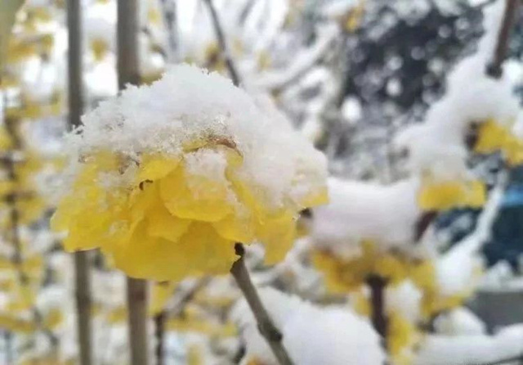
Question: Tell me the distance between the yellow flower cluster at (174, 214) and the snow cap on flower at (185, 177). In cm, please.
Answer: 0.6 cm.

Question: The blurred yellow flower at (451, 195) is how far from the camera? In cm, please.
Answer: 27.7 cm.

Question: Tell me the distance from the viewpoint to pixel (197, 158). In cm, please.
Answer: 14.1 cm.

Question: Compute the depth of the yellow flower cluster at (174, 214) in camera coordinates. In cm, please.
Answer: 14.1 cm.

Question: depth of the snow cap on flower at (185, 177)
In cm, please.
Answer: 13.9 cm.

Question: Depth estimate for the yellow petal at (175, 254), please. In cm, please.
Answer: 14.6 cm.

Question: What is the distance between the camera and pixel (157, 168)? In cm, please.
Answer: 13.8 cm.

